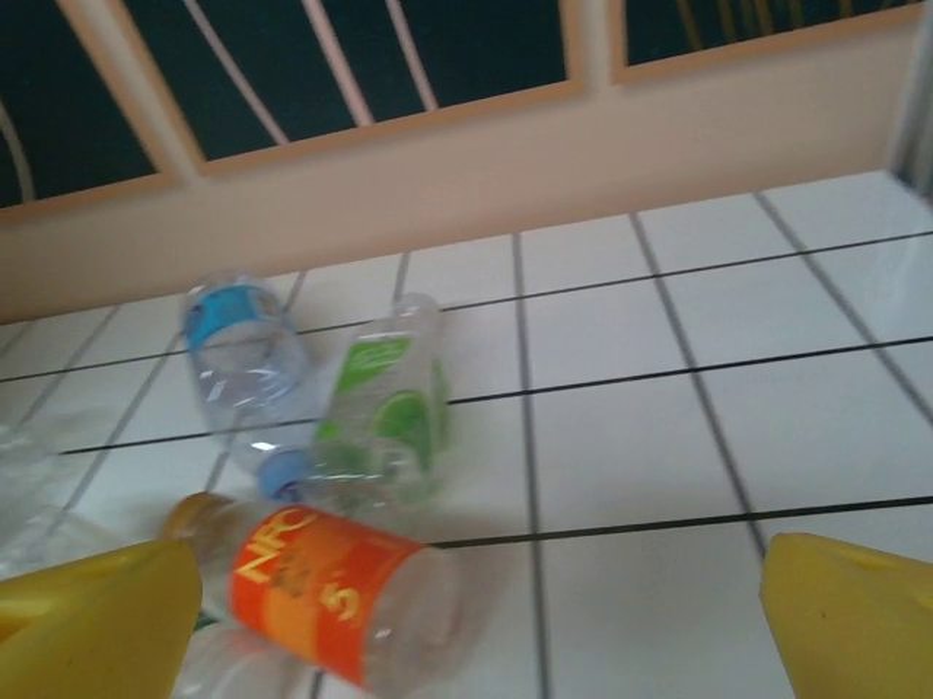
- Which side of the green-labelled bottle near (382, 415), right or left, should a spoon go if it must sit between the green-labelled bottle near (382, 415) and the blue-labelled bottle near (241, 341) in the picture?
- left
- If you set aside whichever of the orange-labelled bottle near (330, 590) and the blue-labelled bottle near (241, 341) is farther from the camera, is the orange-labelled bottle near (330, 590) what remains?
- yes
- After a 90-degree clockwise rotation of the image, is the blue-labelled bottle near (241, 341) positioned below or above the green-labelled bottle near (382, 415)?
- above
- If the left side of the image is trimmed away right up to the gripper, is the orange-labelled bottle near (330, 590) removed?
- yes
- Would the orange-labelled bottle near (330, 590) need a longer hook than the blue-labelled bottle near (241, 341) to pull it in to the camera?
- no
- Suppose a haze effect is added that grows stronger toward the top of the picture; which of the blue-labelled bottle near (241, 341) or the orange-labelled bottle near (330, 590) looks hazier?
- the blue-labelled bottle
